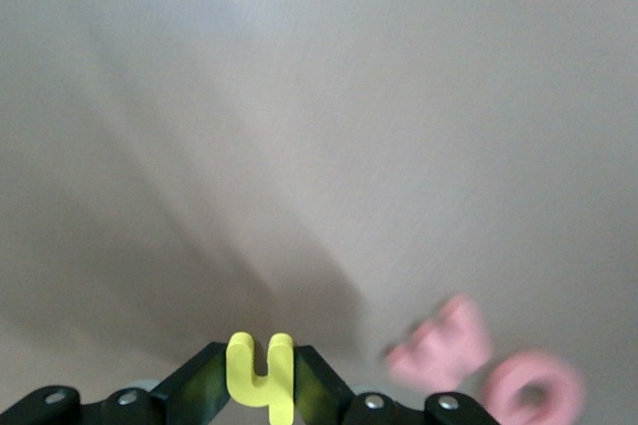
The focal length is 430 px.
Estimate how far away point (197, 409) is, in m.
0.111
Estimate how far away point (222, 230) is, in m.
0.156
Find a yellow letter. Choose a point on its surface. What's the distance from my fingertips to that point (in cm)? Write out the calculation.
Where the fingertips would meet: pixel (262, 375), depth ~ 16.4 cm
Yellow letter: pixel (252, 390), depth ~ 14.2 cm
Forward = object depth - fingertip depth = 14.2 - 16.4 = -2.2 cm
Right of the fingertips ~ -0.2 cm
Down from the fingertips ~ -0.3 cm
Distance = sqrt(forward**2 + right**2 + down**2) = sqrt((-2.2)**2 + (-0.2)**2 + (-0.3)**2) = 2.2 cm
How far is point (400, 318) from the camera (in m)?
0.163
